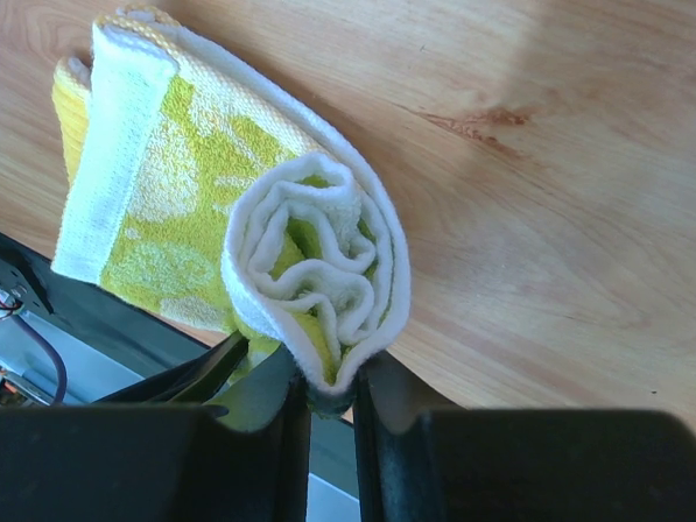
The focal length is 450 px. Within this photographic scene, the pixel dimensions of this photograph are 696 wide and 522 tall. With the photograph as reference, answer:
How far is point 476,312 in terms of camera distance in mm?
146

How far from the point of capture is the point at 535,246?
0.388ft

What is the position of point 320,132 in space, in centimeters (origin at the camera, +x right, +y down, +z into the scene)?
(-0.7, -3.3, 11.7)

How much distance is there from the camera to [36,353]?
540 millimetres

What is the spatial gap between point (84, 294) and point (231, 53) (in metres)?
0.253

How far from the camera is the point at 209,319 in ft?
0.633

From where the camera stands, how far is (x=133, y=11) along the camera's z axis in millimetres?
117

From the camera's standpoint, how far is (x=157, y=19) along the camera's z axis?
11.6cm

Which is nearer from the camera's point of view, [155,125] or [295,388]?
[295,388]

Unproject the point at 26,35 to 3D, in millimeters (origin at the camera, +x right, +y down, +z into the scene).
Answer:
(-108, -76, 148)

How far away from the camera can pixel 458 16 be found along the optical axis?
88mm

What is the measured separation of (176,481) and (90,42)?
0.496 feet

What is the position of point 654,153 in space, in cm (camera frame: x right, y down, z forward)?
(6.1, -2.1, 9.0)

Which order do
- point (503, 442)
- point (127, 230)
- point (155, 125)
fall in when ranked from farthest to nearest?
1. point (127, 230)
2. point (155, 125)
3. point (503, 442)

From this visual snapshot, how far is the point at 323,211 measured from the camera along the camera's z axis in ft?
0.379

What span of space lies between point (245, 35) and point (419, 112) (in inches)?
1.88

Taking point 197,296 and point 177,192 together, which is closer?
point 177,192

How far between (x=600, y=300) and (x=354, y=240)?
0.221ft

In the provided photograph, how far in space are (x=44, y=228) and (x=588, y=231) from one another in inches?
11.16

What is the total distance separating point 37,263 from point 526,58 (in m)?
0.335

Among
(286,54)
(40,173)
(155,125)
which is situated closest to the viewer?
(286,54)

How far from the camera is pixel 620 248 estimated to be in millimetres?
108

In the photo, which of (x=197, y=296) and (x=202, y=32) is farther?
(x=197, y=296)
